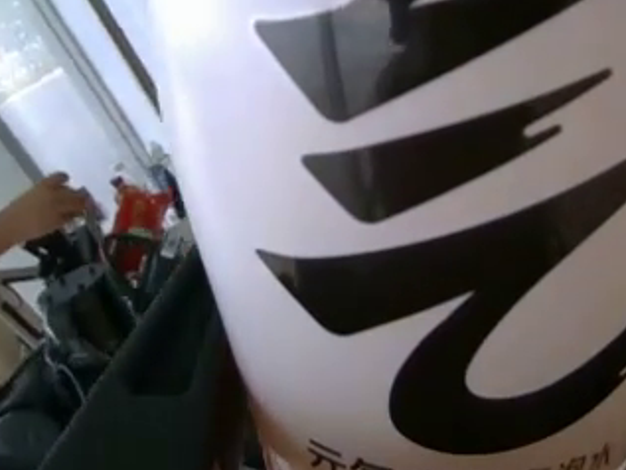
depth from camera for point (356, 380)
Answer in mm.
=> 72 millimeters.
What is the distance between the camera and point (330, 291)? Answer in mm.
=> 66 millimeters.
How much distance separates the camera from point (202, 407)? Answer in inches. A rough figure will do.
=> 3 inches.
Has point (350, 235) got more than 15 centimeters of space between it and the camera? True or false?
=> False.
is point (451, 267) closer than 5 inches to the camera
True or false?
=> True.
